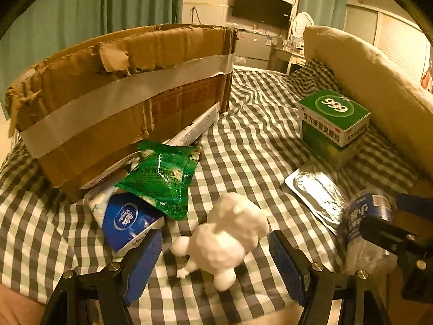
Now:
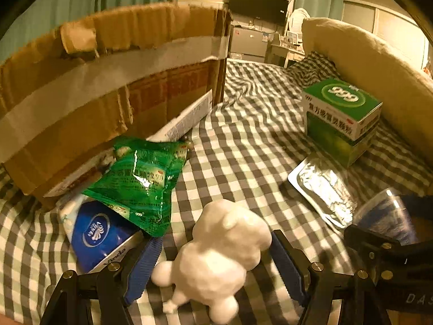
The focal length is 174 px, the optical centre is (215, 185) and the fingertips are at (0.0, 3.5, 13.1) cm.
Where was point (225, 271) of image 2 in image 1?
[230, 247]
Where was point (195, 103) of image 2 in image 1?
[205, 113]
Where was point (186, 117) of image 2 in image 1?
[198, 125]
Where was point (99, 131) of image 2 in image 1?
[126, 136]
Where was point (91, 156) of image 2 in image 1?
[121, 156]
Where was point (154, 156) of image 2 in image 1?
[174, 158]
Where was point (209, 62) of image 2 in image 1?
[217, 77]
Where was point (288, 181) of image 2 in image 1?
[284, 183]
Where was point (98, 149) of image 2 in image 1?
[124, 150]
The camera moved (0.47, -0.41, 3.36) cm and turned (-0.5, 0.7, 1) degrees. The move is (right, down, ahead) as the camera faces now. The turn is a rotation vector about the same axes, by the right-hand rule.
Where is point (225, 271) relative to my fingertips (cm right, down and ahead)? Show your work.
Same point in image 1: (230, 247)
Lens distortion: too large to triangulate
Depth: about 8.2 cm
Right of the camera: about 0.5 cm
Down from the camera: about 4.4 cm
From the fingertips = (right, down, depth) - fingertips = (0.5, 4.4, 8.2) - (0.0, 3.5, 13.1) = (0.5, 0.9, -4.9) cm
Between the fingers? maybe
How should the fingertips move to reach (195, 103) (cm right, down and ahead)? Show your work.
Same point in image 1: (205, 113)
Lens distortion: small
Without the rotation = (205, 113) rotated by (0.5, -0.7, -1) degrees = (202, 111)
Disparity in y = 111 - 103 = 8 px, too small to triangulate
Depth: about 16.7 cm
Right of the camera: about -2.0 cm
Down from the camera: about -8.6 cm
From the fingertips = (right, down, depth) - fingertips = (-2.0, -8.6, 16.7) - (0.0, 3.5, 13.1) = (-2.0, -12.1, 3.6) cm
Between the fingers? no
